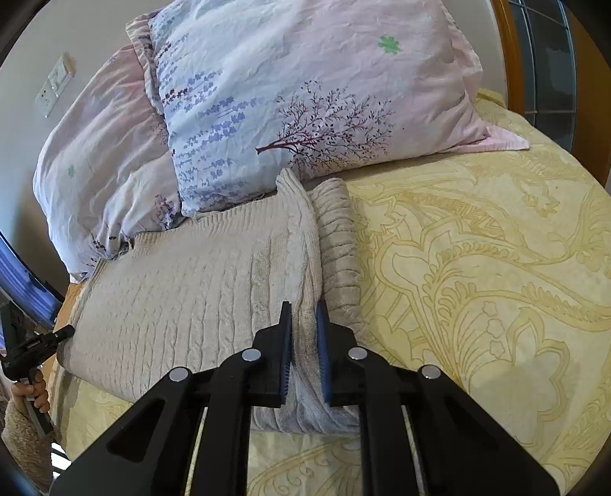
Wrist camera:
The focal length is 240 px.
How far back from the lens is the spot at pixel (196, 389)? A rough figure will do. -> Close to 6 cm.
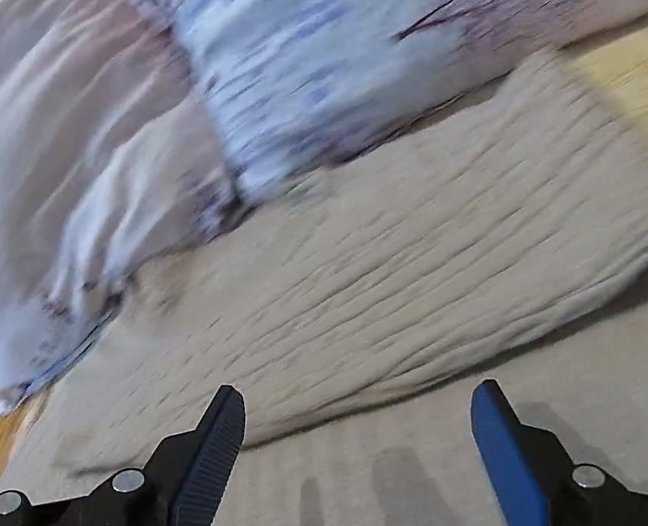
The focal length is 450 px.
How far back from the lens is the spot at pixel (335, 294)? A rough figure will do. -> Close to 22 cm.
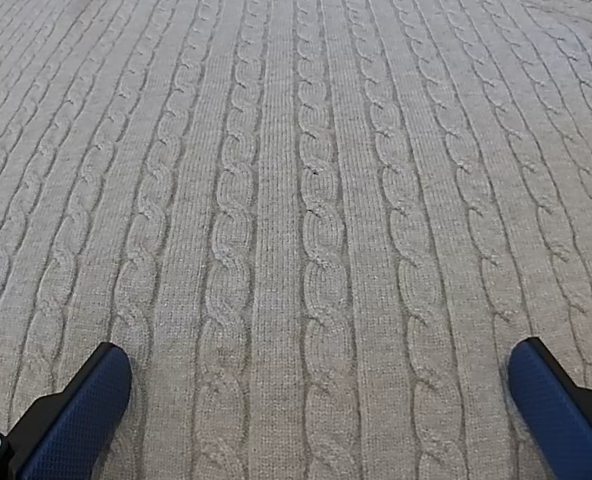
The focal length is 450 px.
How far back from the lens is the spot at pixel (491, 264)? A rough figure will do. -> Close to 13 cm.
